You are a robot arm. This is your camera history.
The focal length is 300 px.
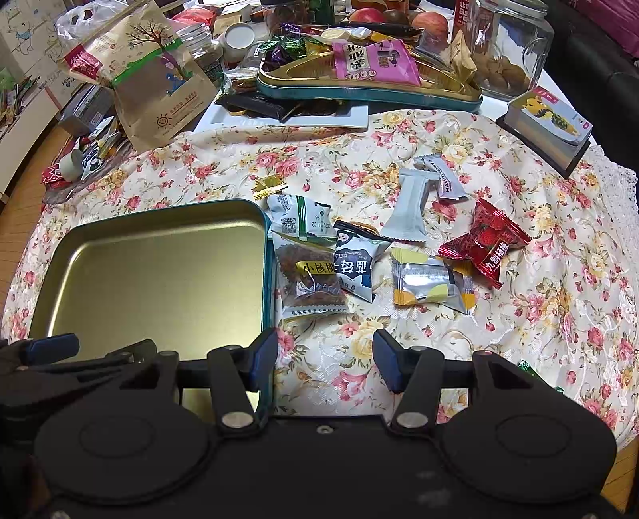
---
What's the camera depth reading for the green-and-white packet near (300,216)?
It's 0.246m away.
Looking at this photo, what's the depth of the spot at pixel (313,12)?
Around 0.395m.
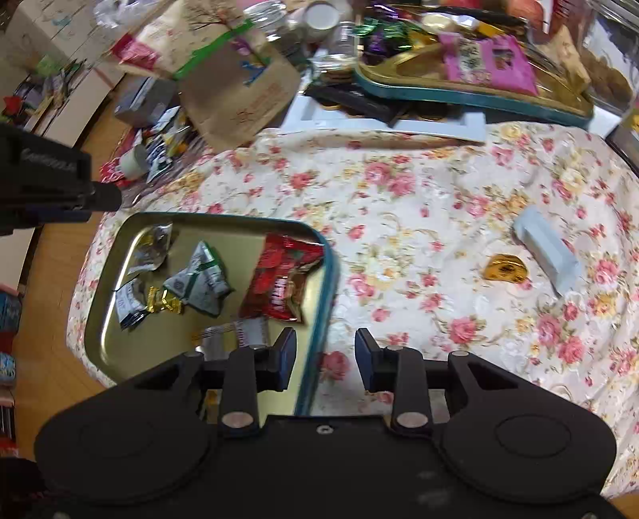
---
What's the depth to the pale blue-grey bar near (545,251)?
Looks like 0.196m.
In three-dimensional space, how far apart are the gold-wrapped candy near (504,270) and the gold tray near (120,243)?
They're about 0.440m apart.
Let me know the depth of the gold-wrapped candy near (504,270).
Estimated at 0.209m.
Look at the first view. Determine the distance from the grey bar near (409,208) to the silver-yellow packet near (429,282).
Roughly 0.069m.
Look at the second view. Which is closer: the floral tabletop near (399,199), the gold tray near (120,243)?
Pretty sure it's the floral tabletop.
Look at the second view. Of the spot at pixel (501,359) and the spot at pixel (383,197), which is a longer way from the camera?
the spot at pixel (383,197)
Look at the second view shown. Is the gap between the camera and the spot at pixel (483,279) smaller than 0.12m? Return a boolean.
false
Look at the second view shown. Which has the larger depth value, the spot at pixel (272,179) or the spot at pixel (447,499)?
The spot at pixel (272,179) is the farther one.
